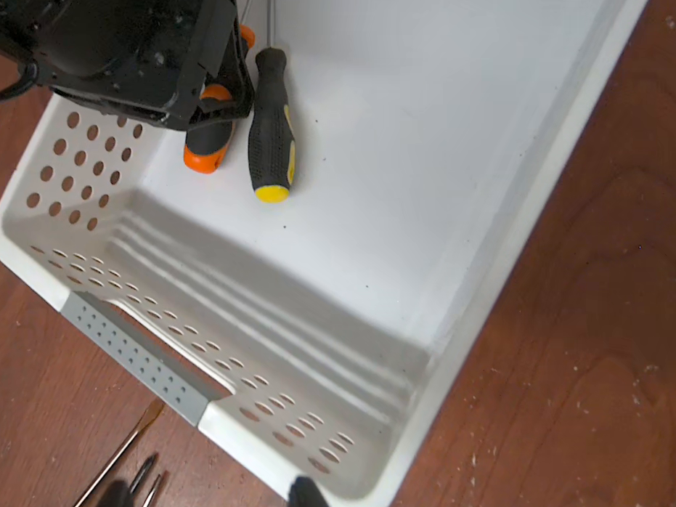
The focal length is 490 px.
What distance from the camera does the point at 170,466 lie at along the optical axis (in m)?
0.26

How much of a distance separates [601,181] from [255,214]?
0.16 metres

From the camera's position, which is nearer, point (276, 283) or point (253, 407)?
point (253, 407)

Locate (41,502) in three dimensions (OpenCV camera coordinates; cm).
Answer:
(-17.8, 14.3, 27.0)

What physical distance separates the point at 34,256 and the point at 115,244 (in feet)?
0.26

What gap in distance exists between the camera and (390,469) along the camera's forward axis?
0.16 meters

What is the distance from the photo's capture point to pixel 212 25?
0.611 ft

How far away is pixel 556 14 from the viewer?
0.26 m

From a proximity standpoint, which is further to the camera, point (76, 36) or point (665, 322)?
point (665, 322)

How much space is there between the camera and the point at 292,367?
0.830 ft

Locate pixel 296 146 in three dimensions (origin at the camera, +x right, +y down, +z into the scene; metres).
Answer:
(-0.024, -0.055, 0.270)

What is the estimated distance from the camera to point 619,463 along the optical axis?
0.751 ft

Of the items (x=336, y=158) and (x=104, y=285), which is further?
(x=336, y=158)

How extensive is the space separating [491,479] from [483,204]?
0.367 ft

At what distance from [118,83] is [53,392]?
20.0 cm

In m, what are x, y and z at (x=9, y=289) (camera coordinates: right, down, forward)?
(-0.228, 0.025, 0.300)

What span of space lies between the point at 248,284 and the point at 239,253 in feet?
0.06

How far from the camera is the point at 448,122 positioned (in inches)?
10.16

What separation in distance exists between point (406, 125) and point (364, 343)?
104mm

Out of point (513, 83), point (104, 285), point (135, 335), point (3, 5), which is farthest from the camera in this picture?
point (513, 83)

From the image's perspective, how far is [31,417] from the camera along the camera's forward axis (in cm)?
28.0

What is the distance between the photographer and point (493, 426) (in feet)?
0.78

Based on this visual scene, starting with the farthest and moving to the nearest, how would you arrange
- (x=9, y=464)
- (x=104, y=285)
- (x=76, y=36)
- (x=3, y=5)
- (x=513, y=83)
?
1. (x=9, y=464)
2. (x=513, y=83)
3. (x=104, y=285)
4. (x=76, y=36)
5. (x=3, y=5)
